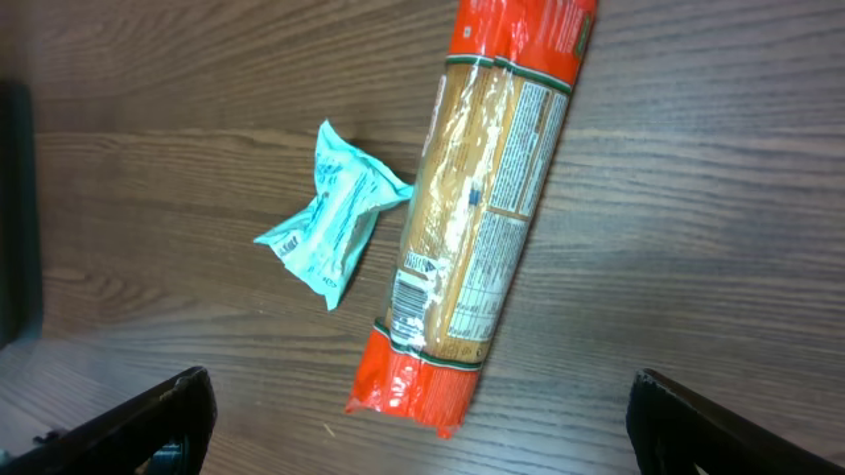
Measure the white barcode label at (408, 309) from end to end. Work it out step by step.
Physical size ~ 4.3 cm
Endpoints: (405, 343), (413, 276)
Size in pixels = sqrt((413 - 405)**2 + (343 - 276)**2) = 67 px
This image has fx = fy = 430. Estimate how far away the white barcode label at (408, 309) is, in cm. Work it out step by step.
Distance = focal length * physical size / size in pixels = 430 * 4.3 / 67 = 27.6 cm
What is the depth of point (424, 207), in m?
0.265
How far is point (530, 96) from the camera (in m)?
0.243
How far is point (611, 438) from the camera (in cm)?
26.6
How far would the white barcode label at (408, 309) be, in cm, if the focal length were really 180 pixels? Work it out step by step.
Distance = focal length * physical size / size in pixels = 180 * 4.3 / 67 = 11.6 cm
